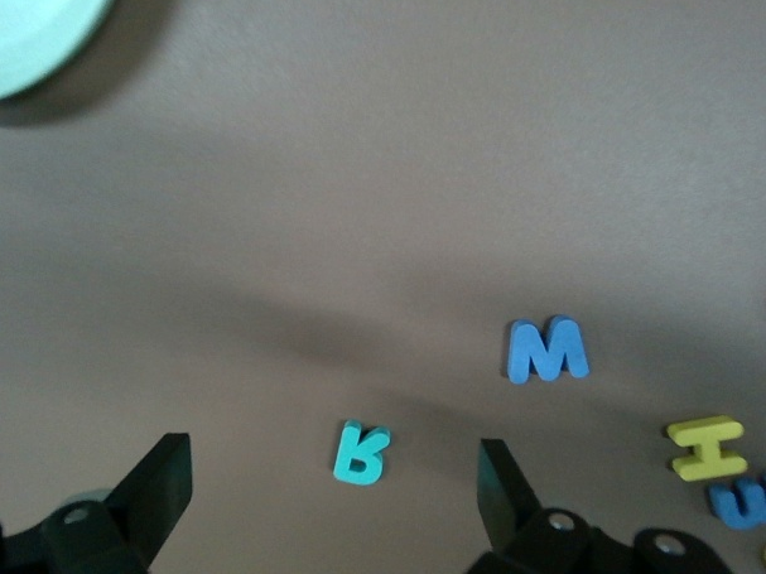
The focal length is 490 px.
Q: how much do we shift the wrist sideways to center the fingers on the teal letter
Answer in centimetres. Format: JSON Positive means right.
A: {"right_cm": 0.7}
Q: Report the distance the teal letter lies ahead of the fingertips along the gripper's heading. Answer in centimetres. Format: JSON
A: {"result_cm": 9.2}
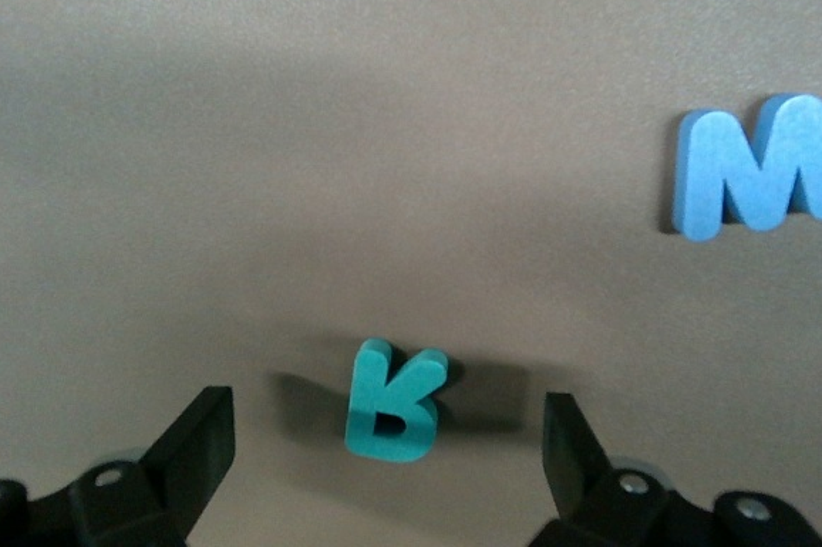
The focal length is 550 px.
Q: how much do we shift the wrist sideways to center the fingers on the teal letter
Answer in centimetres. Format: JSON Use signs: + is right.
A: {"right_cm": 0.2}
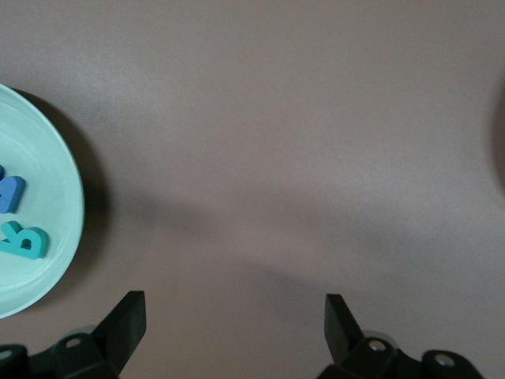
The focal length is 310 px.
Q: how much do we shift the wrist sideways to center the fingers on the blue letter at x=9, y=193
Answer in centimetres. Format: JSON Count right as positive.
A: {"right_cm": -19.1}
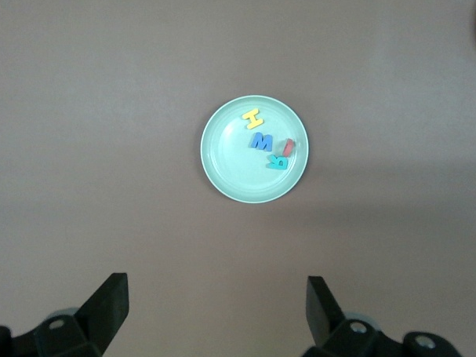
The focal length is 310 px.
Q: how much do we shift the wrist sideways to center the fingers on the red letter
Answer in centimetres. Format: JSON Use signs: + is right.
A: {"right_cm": 10.8}
